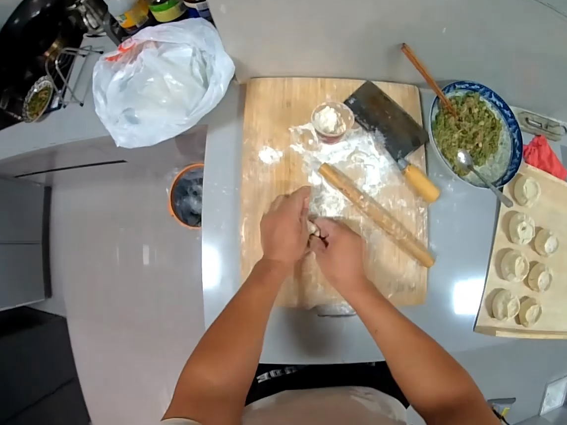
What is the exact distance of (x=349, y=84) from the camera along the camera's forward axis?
1.904ft

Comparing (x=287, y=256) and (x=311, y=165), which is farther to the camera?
(x=311, y=165)

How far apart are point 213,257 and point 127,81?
1.339 feet

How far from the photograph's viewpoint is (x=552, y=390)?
3.932 feet

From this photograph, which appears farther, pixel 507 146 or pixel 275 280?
pixel 507 146

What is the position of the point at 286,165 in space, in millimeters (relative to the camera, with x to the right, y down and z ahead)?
(4, -89, 572)

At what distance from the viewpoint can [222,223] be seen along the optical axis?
0.584 meters

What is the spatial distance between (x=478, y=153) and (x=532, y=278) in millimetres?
327

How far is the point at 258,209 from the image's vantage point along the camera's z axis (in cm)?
56.3

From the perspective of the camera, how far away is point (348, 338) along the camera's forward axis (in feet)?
1.828

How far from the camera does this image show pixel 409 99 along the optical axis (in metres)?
0.567

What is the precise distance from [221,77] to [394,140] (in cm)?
35.1

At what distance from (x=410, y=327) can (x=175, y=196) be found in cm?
100.3

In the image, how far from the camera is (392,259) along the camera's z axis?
21.29 inches

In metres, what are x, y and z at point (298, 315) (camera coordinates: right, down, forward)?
(0.025, 0.195, 0.557)

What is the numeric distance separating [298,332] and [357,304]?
0.568 ft

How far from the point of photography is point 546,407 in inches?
46.81

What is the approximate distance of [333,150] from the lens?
0.567m

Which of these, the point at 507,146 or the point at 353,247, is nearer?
the point at 353,247

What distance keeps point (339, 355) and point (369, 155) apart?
0.406m

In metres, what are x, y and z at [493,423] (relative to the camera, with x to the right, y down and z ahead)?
(0.254, 0.266, 0.242)
